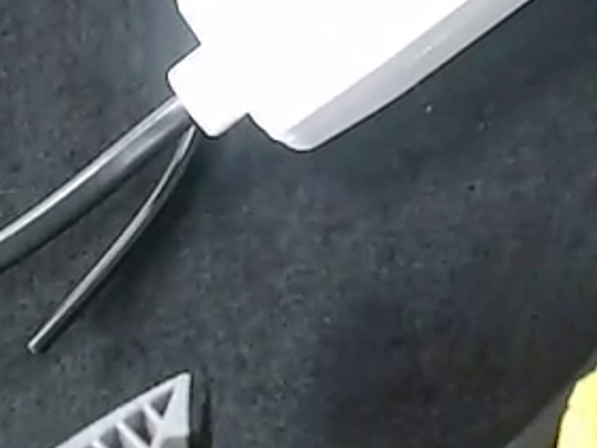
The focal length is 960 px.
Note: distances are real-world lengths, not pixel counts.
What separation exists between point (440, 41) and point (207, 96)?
32 mm

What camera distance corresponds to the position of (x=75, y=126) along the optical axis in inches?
6.29

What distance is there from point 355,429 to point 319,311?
18mm

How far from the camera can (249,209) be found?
0.149 metres

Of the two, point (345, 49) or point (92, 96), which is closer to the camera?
point (345, 49)

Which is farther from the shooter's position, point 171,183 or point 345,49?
point 171,183

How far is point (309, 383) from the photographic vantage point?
14.2 cm

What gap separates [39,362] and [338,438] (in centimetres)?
5.1

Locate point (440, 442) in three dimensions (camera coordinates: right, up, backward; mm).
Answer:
(20, -31, -136)

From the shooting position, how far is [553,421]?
13.2 centimetres

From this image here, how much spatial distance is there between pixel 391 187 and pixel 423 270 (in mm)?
13

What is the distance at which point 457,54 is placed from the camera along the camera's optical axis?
144 millimetres

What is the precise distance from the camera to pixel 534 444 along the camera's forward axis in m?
0.132

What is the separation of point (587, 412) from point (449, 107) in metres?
0.049

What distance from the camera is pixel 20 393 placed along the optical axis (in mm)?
155

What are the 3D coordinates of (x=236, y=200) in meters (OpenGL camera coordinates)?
(-0.010, 0.004, -0.150)

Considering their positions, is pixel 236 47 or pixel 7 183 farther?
pixel 7 183

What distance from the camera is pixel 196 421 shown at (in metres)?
0.116

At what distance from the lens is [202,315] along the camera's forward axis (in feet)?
0.487

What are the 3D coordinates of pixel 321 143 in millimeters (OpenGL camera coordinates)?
(4, 12, -147)
